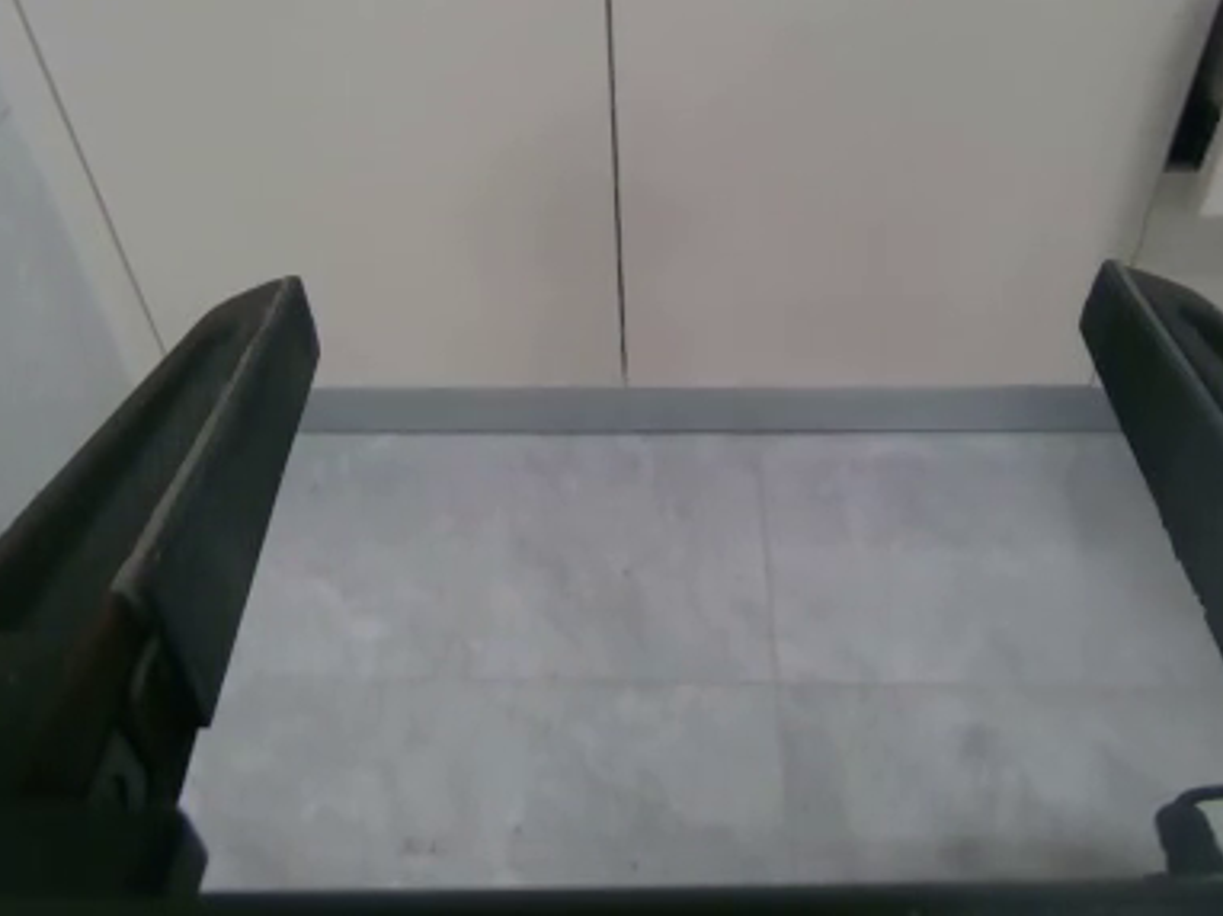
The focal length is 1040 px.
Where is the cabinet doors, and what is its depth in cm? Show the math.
Location: (632, 52)
Opposite edges: (616, 75), (1189, 75)
Size in the image = 1189 - 616 = 573 px
True size: about 41.7 cm
Distance = focal length * true size / size in the image = 1040 * 41.7 / 573 = 75.7 cm
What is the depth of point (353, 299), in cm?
89.3
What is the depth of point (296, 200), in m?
0.825
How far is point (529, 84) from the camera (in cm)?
76.1
